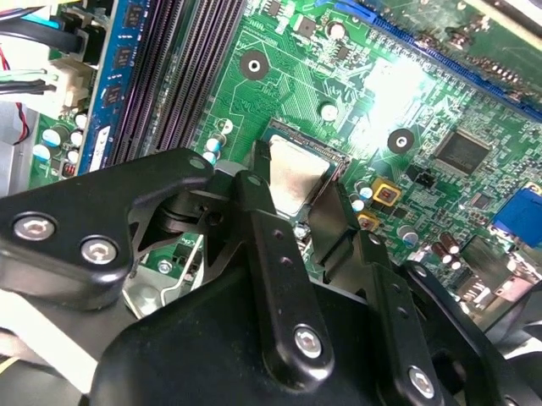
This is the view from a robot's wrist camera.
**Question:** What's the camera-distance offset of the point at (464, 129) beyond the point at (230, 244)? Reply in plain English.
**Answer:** Relative to the point at (230, 244), the point at (464, 129) is further back by 54 millimeters.

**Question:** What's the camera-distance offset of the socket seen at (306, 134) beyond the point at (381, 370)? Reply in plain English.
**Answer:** Relative to the point at (381, 370), the socket seen at (306, 134) is further back by 85 millimeters.

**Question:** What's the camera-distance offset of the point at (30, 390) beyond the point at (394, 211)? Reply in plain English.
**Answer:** Relative to the point at (394, 211), the point at (30, 390) is further back by 37 millimeters.

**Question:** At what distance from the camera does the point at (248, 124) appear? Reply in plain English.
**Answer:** Looking through the camera, the point at (248, 124) is about 155 millimeters away.

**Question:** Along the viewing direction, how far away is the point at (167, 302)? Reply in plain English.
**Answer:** From the lens, the point at (167, 302) is about 214 millimeters away.

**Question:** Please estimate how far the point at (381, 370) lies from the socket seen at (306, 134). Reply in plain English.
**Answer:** The point at (381, 370) and the socket seen at (306, 134) are 108 millimeters apart.

